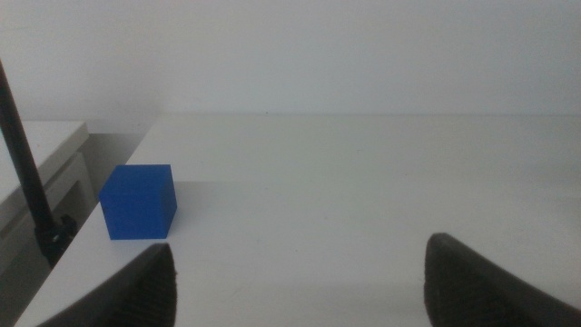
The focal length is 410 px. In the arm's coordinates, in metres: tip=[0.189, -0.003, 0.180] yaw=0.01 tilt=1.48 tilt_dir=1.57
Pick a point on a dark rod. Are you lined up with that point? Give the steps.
Dark rod: at (11, 123)
Where the gripper would land if lowered straight down: below the picture
Gap right in the picture ≈ -0.282 m
Gap up in the picture ≈ 0.303 m
Picture right, in the arm's axes = (cos(yaw), sin(yaw)) = (cos(0.01), sin(0.01)) = (1.000, 0.010)
Picture up, in the arm's axes = (-sin(yaw), cos(yaw)) = (-0.010, 1.000)
Move = gap right × picture right + gap up × picture up = -0.282 × (1.000, 0.010) + 0.303 × (-0.010, 1.000) = (-0.285, 0.300) m
Target = tip + move = (0.189, -0.003) + (-0.285, 0.300) = (-0.096, 0.297) m
Length of the move = √((-0.285)² + 0.300²) = 0.414 m
Lined up (within 0.02 m)? 0.414 ≥ 0.02, so no
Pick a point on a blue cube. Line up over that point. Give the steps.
Blue cube: at (138, 192)
Where the gripper would land if lowered straight down: below the picture
Gap right in the picture ≈ -0.134 m
Gap up in the picture ≈ 0.220 m
Picture right, in the arm's axes = (cos(yaw), sin(yaw)) = (cos(0.01), sin(0.01)) = (1.000, 0.010)
Picture up, in the arm's axes = (-sin(yaw), cos(yaw)) = (-0.010, 1.000)
Move = gap right × picture right + gap up × picture up = -0.134 × (1.000, 0.010) + 0.220 × (-0.010, 1.000) = (-0.136, 0.219) m
Target = tip + move = (0.189, -0.003) + (-0.136, 0.219) = (0.053, 0.216) m
Length of the move = √((-0.136)² + 0.219²) = 0.258 m
Lined up already (within 0.02 m)? 0.258 ≥ 0.02, so no
